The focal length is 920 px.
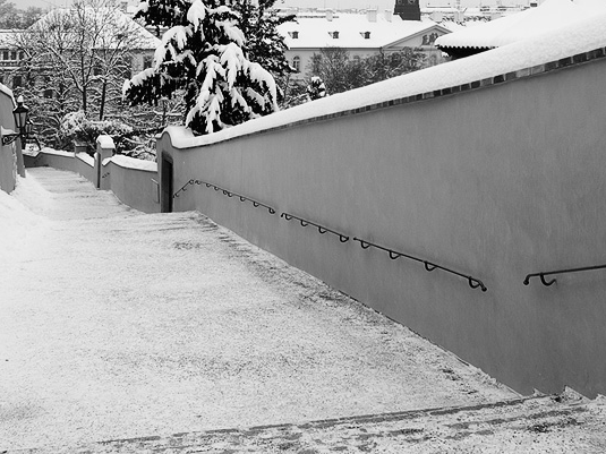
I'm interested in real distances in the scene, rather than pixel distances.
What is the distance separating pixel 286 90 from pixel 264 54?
371 inches

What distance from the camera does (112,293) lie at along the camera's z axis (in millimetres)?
9131

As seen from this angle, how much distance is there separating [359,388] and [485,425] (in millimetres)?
1931

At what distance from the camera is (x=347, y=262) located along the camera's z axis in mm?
9133

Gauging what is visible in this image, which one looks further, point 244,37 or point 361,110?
point 244,37

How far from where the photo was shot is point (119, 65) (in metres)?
55.7

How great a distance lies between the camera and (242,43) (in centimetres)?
3021

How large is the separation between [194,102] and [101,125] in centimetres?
2249

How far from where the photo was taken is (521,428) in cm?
404

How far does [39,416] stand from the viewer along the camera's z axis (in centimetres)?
535

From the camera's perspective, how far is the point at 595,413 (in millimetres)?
4162

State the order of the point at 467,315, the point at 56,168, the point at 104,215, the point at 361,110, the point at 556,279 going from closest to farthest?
the point at 556,279, the point at 467,315, the point at 361,110, the point at 104,215, the point at 56,168

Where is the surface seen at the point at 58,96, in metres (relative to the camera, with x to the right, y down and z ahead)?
(-14.80, -7.90, 55.52)

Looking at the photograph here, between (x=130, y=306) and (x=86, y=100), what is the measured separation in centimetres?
4748

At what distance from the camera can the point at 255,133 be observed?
44.0ft

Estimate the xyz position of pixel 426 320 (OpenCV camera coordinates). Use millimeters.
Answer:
(966, 731, 7210)

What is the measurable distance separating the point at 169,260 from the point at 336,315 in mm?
3670

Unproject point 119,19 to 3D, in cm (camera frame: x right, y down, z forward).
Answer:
(-1147, -1297, 5707)

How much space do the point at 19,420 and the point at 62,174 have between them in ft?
142

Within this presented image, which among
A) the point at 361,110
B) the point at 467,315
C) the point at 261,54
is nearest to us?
the point at 467,315

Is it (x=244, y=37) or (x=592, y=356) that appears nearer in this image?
(x=592, y=356)

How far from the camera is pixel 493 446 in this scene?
380 cm
